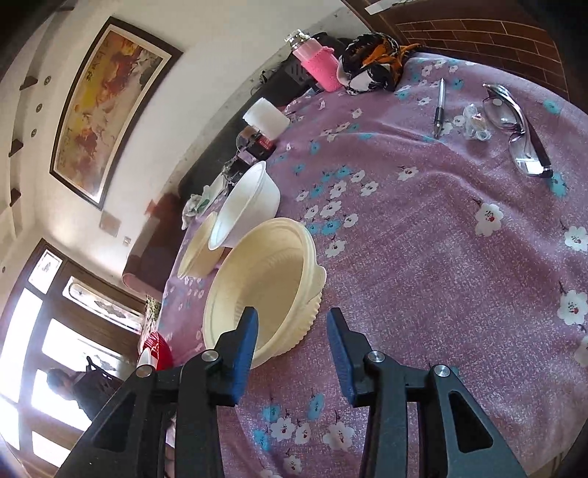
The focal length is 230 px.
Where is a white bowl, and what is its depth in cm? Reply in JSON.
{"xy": [254, 201], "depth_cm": 26.7}
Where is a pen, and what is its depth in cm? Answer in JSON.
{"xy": [440, 111], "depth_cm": 17.3}
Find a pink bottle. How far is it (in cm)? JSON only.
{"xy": [319, 68], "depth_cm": 39.4}
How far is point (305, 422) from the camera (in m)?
0.134
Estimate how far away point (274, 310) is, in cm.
20.9
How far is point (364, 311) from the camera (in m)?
0.155
